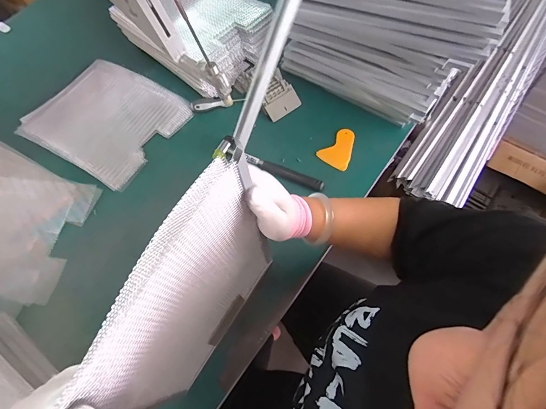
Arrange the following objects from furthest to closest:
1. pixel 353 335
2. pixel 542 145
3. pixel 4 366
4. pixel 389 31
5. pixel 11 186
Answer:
pixel 542 145 > pixel 11 186 > pixel 389 31 > pixel 4 366 > pixel 353 335

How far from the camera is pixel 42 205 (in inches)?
25.92

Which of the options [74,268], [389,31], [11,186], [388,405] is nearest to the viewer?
[388,405]

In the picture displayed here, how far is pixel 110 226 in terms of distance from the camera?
2.137 ft

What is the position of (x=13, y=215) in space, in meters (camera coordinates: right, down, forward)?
(-0.536, 0.023, 0.652)

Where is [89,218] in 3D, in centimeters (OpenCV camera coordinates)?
(-37.4, 2.8, 64.2)

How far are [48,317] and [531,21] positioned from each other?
1.468 meters

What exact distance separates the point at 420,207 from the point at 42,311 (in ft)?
2.131

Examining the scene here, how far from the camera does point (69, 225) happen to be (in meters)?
0.635

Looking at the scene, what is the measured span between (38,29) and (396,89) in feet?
3.466

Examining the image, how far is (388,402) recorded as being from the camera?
0.945 feet

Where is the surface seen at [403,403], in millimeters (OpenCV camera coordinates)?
(117, 178, 282)

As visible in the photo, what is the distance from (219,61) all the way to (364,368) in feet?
2.207

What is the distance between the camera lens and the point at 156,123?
2.372ft

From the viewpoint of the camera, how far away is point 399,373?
0.293 meters

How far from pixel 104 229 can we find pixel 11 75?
645 millimetres

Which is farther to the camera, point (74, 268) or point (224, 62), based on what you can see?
point (224, 62)

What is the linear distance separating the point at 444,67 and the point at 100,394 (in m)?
0.665

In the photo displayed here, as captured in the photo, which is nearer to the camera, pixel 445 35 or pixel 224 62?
pixel 445 35

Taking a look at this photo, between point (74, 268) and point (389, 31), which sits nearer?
point (389, 31)

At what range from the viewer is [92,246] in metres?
0.627

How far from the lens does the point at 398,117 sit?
0.667 metres

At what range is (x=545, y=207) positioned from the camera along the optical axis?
1.038 meters
